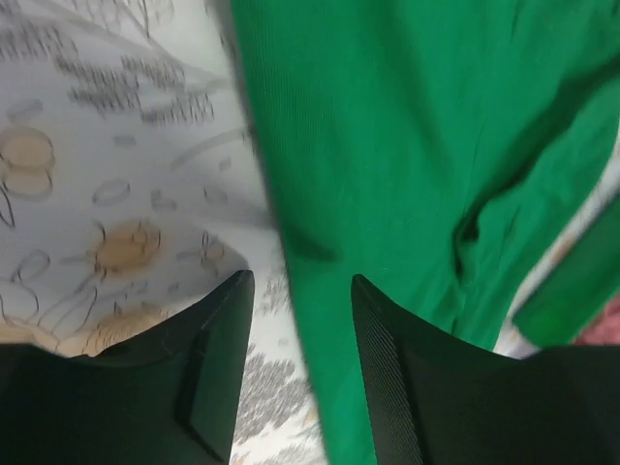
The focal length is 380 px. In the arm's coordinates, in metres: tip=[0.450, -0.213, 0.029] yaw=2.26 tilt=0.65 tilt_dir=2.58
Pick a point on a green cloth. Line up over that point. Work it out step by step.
Green cloth: at (438, 133)
Where the gripper would land: (280, 262)
Gap right in the picture ≈ 0.076 m
Gap up in the picture ≈ 0.041 m
Picture right, in the arm's axes = (cos(yaw), sin(yaw)) = (cos(2.26), sin(2.26)) = (-0.636, 0.772)
Picture up, in the arm's axes = (-sin(yaw), cos(yaw)) = (-0.772, -0.636)
Move = gap right × picture right + gap up × picture up = 0.076 × (-0.636, 0.772) + 0.041 × (-0.772, -0.636) = (-0.080, 0.033) m
Goal = tip + move = (0.450, -0.213) + (-0.080, 0.033) = (0.370, -0.180) m
Length of the move = √((-0.080)² + 0.033²) = 0.087 m
Lined up before moving (within 0.02 m)? 0.087 ≥ 0.02, so no
